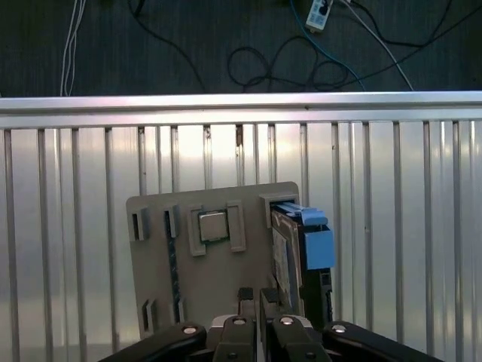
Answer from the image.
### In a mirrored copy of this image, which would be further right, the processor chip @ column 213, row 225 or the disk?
the processor chip

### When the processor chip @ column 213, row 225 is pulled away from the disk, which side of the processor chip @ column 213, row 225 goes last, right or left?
right

